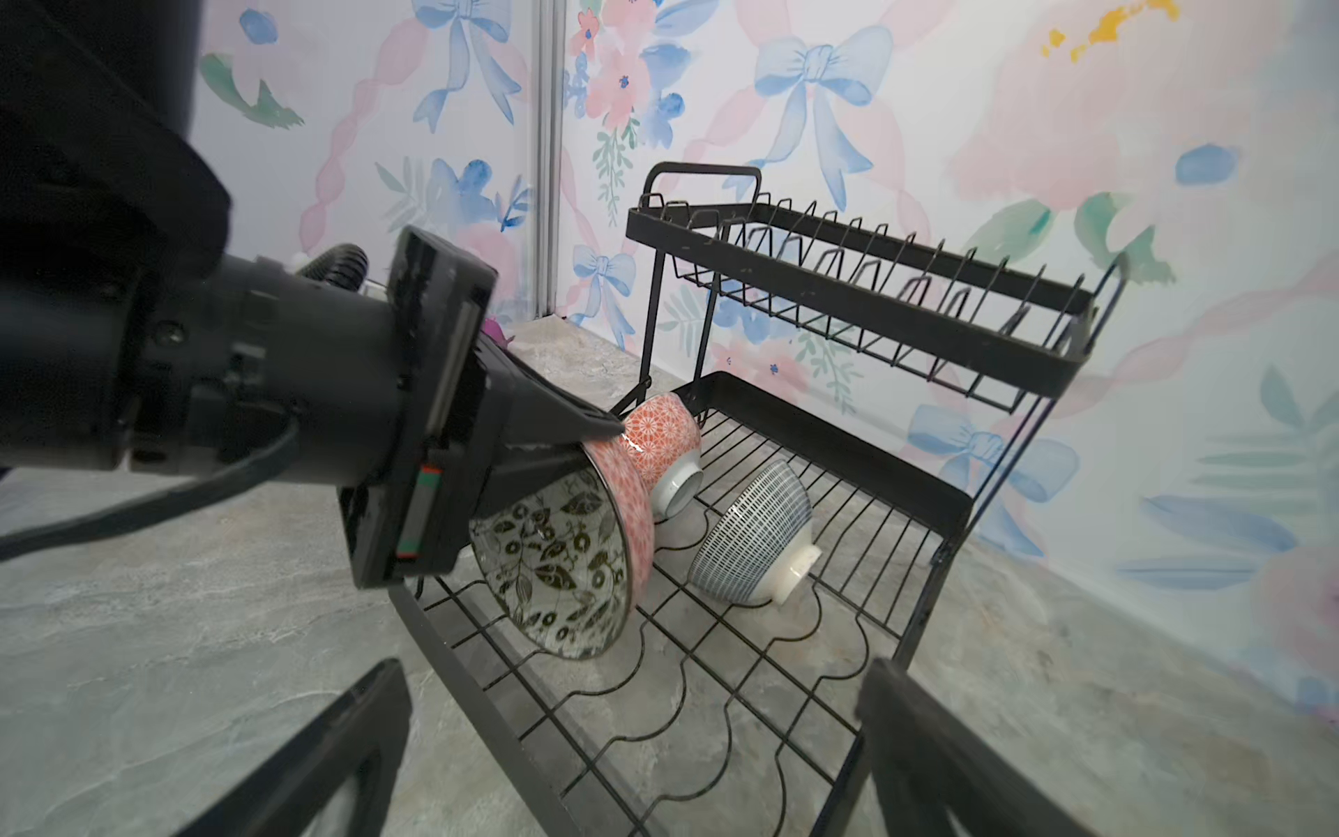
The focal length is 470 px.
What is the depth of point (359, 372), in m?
0.131
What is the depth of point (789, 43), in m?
0.506
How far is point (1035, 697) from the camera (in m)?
0.352
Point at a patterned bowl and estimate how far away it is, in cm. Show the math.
Location: (755, 559)
Edges: (721, 599), (806, 492)
Size in pixels = √((806 − 721)² + (599 − 492)²) = 137 px
True size ≈ 9.3 cm
Distance = focal length × true size ÷ size in pixels = 470 × 9.3 ÷ 137 = 31.9 cm
